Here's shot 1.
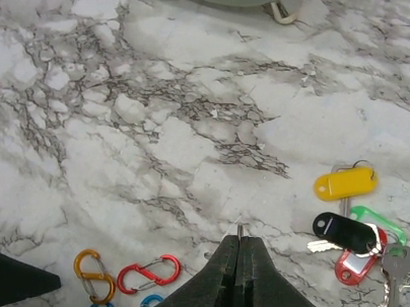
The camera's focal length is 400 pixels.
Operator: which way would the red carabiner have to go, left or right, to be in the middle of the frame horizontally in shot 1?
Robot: right
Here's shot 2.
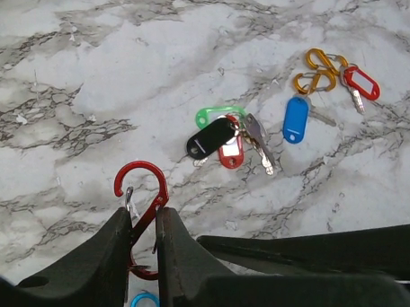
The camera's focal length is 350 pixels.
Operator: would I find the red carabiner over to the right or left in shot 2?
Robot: left
